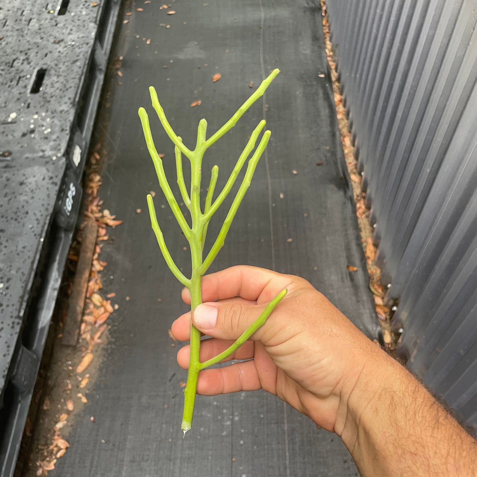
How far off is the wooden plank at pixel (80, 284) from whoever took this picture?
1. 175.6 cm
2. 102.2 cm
2.
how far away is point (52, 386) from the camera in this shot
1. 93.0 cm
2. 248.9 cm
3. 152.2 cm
1.
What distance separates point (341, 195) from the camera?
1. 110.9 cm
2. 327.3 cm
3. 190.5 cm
1.
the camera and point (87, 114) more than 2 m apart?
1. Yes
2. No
2.
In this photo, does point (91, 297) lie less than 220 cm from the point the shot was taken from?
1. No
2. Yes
2.
